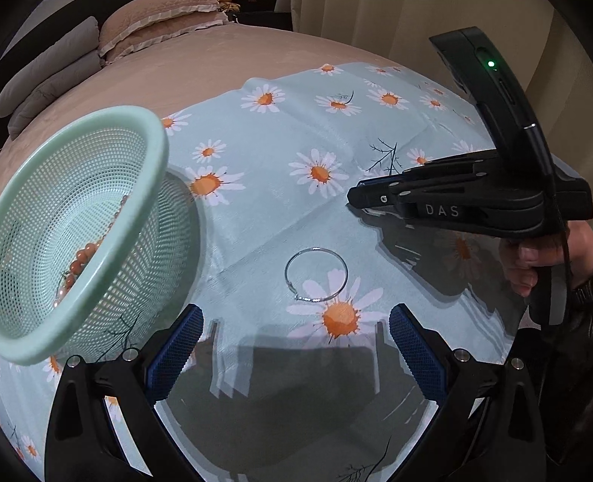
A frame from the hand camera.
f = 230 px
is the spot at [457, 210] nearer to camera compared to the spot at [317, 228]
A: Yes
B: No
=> A: Yes
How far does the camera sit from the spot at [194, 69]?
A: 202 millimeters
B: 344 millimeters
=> B: 344 millimeters
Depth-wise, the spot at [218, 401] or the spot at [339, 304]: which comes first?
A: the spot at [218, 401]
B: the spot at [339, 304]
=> A: the spot at [218, 401]
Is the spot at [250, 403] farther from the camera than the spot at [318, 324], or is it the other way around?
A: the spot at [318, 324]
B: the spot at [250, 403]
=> A: the spot at [318, 324]
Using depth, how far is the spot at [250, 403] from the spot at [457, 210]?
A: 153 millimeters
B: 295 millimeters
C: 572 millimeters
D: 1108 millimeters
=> A: 153 millimeters
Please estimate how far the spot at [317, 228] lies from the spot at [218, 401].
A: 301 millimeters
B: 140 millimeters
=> B: 140 millimeters
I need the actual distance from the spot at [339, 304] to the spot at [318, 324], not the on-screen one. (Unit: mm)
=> 20 millimeters.
